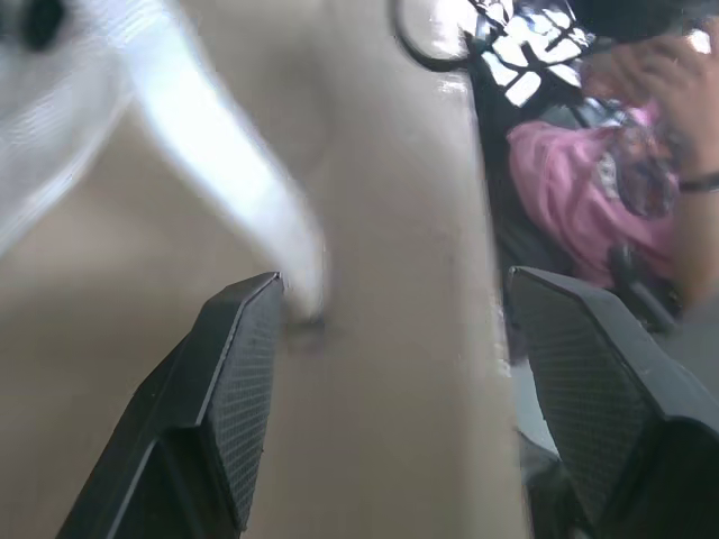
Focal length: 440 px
In three-dimensional space, how far apart are pixel (520, 144) and pixel (216, 384)?
Answer: about 84.8 cm
Please tell me the depth of pixel (370, 110) as seen from the camera.
Answer: about 21.7 cm
Need the closer of pixel (333, 183) and pixel (216, 384) to the camera.
Answer: pixel (216, 384)
How far is pixel (520, 144) from me, looking through this camera?
Answer: about 81.3 cm
Depth estimate for pixel (273, 26), please.
Answer: about 20.6 cm
